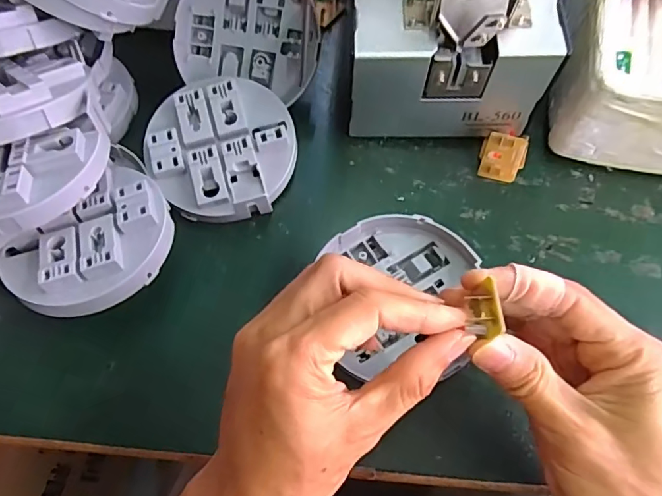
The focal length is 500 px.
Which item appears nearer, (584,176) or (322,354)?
(322,354)

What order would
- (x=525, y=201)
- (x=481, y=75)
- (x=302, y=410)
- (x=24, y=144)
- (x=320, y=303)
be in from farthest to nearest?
1. (x=525, y=201)
2. (x=481, y=75)
3. (x=24, y=144)
4. (x=320, y=303)
5. (x=302, y=410)

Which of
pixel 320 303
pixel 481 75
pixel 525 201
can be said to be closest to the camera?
pixel 320 303

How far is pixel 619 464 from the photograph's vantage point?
202mm

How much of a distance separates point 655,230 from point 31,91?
0.388 m

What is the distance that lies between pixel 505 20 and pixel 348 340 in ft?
0.711

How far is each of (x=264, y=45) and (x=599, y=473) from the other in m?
0.330

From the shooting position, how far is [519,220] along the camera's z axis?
345 millimetres

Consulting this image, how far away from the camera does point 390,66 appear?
35.2 cm

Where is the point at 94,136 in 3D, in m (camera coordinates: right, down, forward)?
(-0.140, -0.065, 0.288)

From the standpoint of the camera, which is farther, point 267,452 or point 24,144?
point 24,144

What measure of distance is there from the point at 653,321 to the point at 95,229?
33.9 cm

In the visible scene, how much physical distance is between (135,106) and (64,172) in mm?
127

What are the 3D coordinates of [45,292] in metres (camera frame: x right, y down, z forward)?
(-0.159, 0.025, 0.262)

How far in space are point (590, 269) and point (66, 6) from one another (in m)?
0.358

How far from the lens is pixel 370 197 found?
35.1cm

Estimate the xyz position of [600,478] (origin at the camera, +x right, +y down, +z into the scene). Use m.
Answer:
(0.109, 0.094, 0.204)

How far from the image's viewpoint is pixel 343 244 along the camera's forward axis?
0.317 meters

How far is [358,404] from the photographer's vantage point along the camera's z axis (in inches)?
7.91

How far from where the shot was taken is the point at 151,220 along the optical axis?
0.285 m

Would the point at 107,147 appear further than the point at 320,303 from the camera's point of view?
Yes

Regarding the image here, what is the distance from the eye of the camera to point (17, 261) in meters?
0.282

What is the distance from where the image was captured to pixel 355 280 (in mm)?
207
